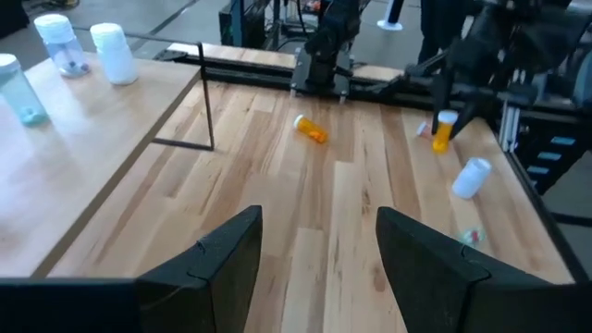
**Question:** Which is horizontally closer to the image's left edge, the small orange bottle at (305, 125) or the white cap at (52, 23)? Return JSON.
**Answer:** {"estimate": "the white cap"}

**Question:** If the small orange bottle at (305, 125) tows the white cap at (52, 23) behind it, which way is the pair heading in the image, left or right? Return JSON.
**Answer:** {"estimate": "right"}

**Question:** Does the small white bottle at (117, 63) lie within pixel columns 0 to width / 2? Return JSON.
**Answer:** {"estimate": "yes"}

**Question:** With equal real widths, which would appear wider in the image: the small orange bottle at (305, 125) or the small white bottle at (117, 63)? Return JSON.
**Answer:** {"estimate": "the small white bottle"}

